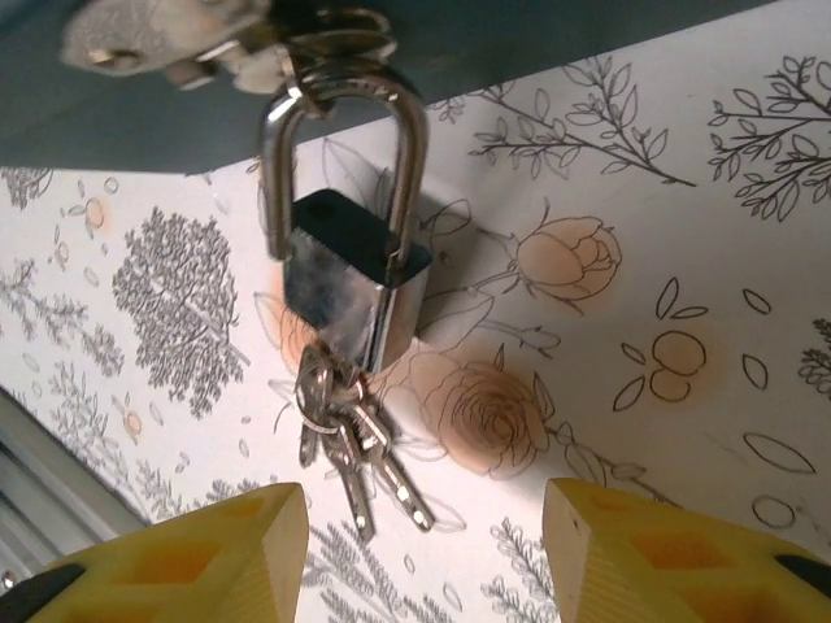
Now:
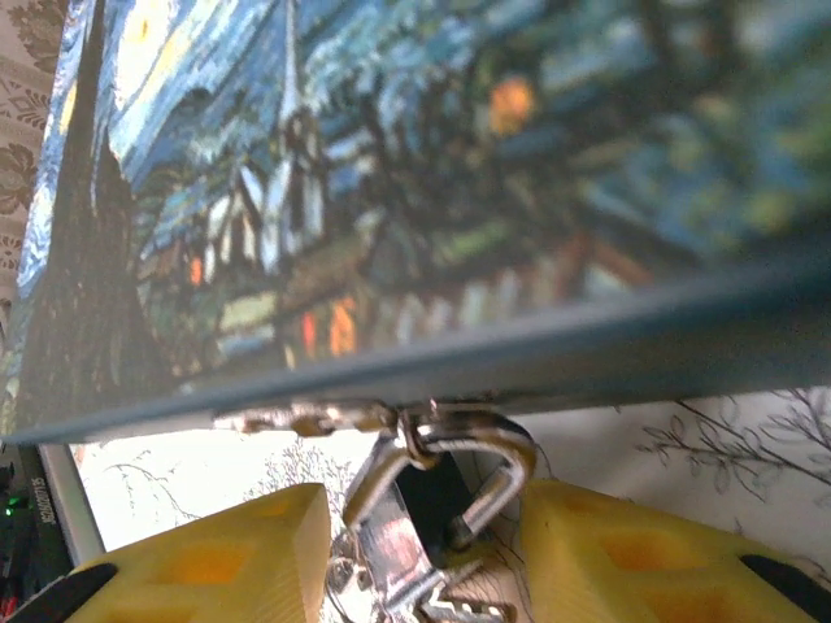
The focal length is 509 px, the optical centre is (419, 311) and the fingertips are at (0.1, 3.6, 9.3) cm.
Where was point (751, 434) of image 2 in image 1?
[559, 123]
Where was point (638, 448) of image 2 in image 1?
[471, 154]
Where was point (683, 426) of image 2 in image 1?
[506, 126]
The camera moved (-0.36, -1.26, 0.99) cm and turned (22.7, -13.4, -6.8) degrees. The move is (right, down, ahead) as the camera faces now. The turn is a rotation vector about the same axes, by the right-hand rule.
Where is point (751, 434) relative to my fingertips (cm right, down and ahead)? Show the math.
Same point in image 1: (559, 123)
Lens distortion: small
Corrected for the turn = (559, 123) rotated by (-22.7, 13.4, 6.8) degrees = (697, 351)
Shift in y = 351 - 434 = -83 px
Pixels from centre = 351 - 311 = 40 px
Depth = (focal length * move down - pixels from centre * move ahead) / shift = (509 * (-1.26) - 40 * 0.99) / (-83) = (-641.34 - 39.6) / (-83) = -680.94 / (-83) = 8.2 cm
Right of the camera = (x - centre x) * depth / focal length = (751 - 419) * 8.2 / 509 = 5.3 cm
Down from the camera = (y - centre y) * depth / focal length = (434 - 311) * 8.2 / 509 = 2.0 cm
Offset = (right, down, depth) - fingertips = (5.3, 2.0, 8.2) - (0.1, 3.6, 9.3) = (5.2, -1.6, -1.1) cm
Between the fingers? no
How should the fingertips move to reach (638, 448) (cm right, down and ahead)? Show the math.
Same point in image 1: (471, 154)
Lens distortion: small
Corrected for the turn = (471, 154) rotated by (-22.7, 13.4, 6.8) degrees = (600, 373)
Shift in y = 373 - 448 = -75 px
Pixels from centre = 373 - 311 = 62 px
Depth = (focal length * move down - pixels from centre * move ahead) / shift = (509 * (-1.26) - 62 * 0.99) / (-75) = (-641.34 - 61.38) / (-75) = -702.72 / (-75) = 9.4 cm
Right of the camera = (x - centre x) * depth / focal length = (638 - 419) * 9.4 / 509 = 4.0 cm
Down from the camera = (y - centre y) * depth / focal length = (448 - 311) * 9.4 / 509 = 2.5 cm
Offset = (right, down, depth) - fingertips = (4.0, 2.5, 9.4) - (0.1, 3.6, 9.3) = (3.9, -1.1, 0.1) cm
Between the fingers? maybe
